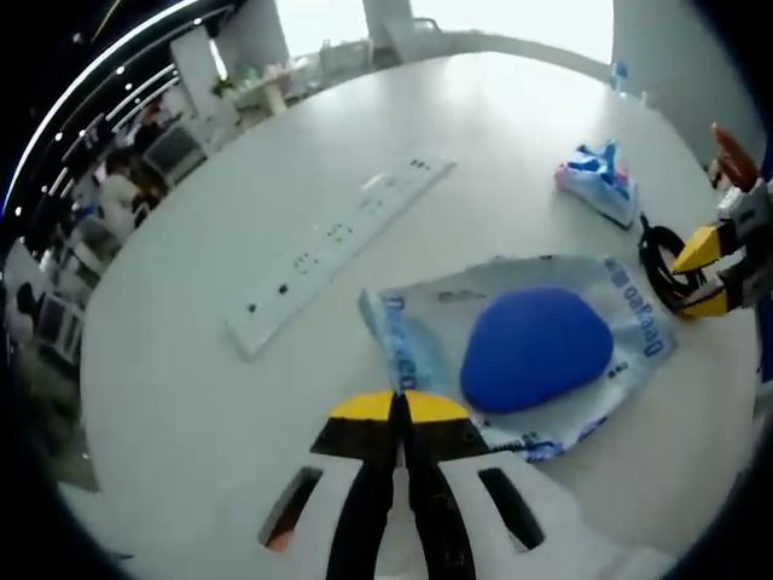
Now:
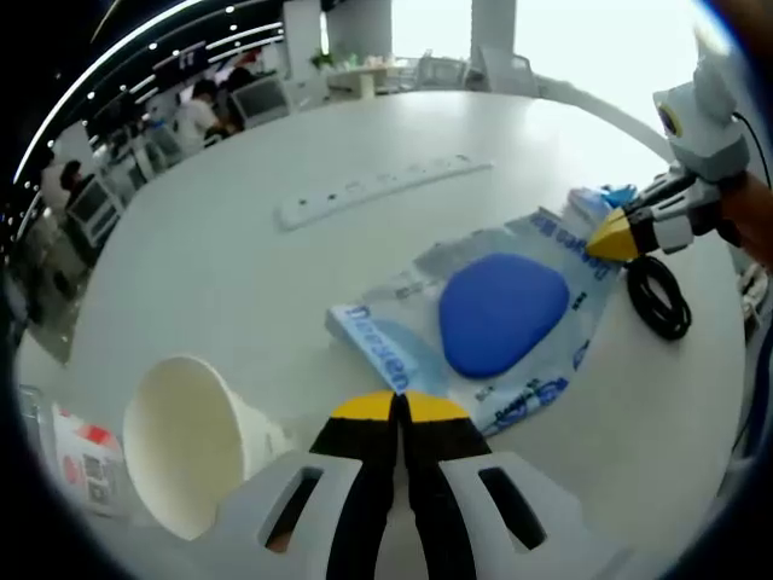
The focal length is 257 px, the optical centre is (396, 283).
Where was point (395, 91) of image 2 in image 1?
[304, 93]
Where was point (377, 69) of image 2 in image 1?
[279, 77]
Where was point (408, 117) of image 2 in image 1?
[332, 123]
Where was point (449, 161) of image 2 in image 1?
[405, 177]
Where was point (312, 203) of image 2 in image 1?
[262, 307]
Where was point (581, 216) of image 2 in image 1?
[576, 201]
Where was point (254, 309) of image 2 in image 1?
[274, 479]
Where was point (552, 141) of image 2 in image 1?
[498, 104]
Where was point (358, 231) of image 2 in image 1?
[339, 337]
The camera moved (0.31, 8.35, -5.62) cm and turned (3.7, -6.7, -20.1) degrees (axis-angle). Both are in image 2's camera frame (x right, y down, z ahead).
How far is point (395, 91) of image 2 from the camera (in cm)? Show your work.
Match in image 1: (304, 93)
Lens distortion: too large to triangulate
Estimated depth ≈ 191.3 cm
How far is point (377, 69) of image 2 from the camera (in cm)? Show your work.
Match in image 1: (279, 77)
Lens distortion: too large to triangulate
Estimated depth ≈ 221.6 cm
